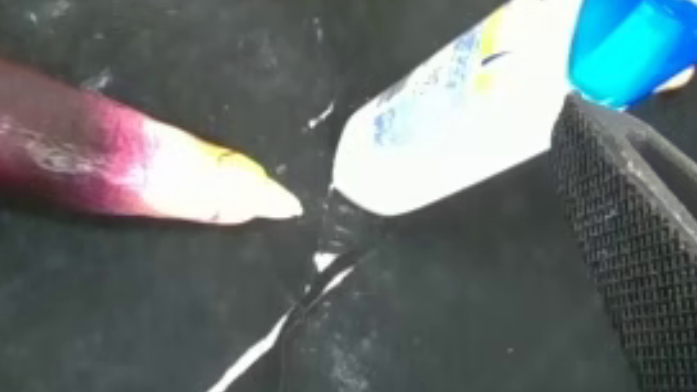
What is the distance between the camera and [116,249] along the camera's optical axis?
292 mm

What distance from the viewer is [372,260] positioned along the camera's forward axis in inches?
13.61

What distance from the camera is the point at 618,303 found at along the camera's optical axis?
11.5cm

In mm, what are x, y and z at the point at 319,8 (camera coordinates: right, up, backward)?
(-14, 83, -369)

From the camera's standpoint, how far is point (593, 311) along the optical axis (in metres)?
0.395

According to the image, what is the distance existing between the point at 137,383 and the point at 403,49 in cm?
19.3

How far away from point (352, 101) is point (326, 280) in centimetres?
8.1

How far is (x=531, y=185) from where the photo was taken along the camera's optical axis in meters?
0.399

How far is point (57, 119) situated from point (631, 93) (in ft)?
0.555

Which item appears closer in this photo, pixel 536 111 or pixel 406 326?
pixel 536 111

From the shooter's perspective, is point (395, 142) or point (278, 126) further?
point (278, 126)

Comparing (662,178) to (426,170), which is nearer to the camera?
(662,178)

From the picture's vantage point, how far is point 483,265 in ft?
1.222

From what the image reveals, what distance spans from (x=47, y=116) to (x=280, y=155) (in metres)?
0.107

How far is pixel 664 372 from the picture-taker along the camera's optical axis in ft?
0.350

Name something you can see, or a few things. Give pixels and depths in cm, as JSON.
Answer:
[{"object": "eggplant", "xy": [26, 134], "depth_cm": 25.2}]

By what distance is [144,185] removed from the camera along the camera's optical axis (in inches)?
10.81

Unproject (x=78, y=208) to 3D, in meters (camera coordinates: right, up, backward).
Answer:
(-0.095, -0.005, -0.280)
